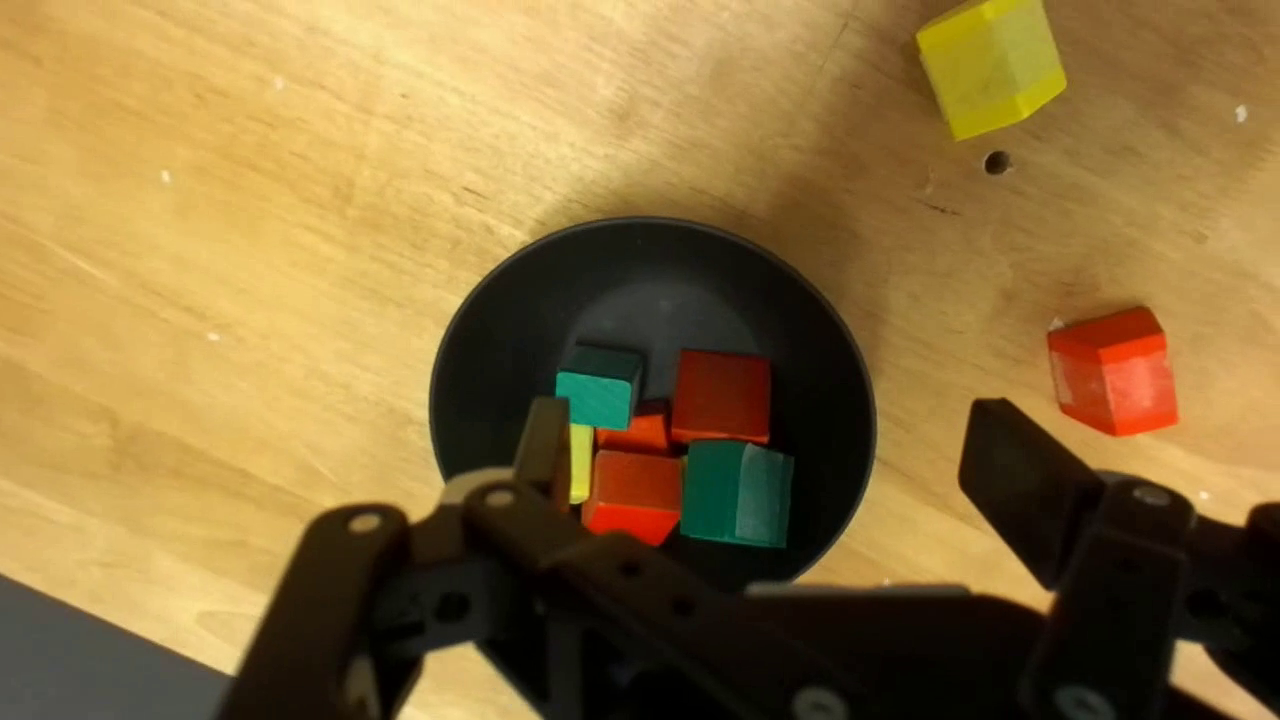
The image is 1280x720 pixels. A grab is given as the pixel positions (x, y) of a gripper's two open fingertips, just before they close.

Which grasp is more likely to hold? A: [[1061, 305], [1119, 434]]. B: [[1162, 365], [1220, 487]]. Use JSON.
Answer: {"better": "A", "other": "finger_hits_object"}

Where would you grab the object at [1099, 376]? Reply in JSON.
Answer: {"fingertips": [[1035, 381], [1170, 350]]}

